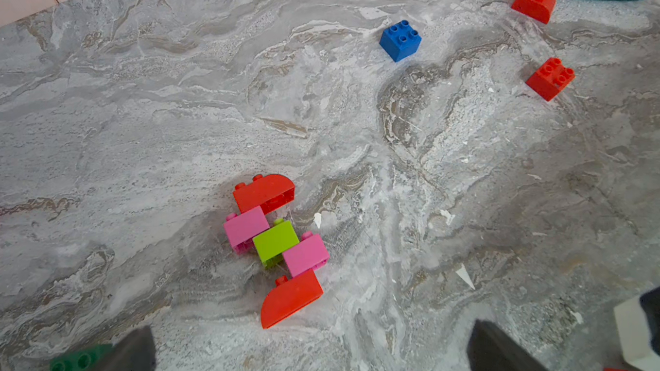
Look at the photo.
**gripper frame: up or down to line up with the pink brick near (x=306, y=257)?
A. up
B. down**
B. down

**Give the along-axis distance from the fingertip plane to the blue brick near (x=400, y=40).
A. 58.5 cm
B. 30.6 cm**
B. 30.6 cm

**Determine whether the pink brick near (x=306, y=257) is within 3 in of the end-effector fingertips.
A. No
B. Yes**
A. No

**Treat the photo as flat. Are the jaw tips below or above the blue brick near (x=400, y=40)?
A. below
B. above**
A. below

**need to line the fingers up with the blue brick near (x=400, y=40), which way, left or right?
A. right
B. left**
A. right

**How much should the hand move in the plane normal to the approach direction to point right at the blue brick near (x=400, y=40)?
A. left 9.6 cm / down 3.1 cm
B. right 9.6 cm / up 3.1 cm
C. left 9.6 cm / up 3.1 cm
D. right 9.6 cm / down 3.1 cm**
B. right 9.6 cm / up 3.1 cm

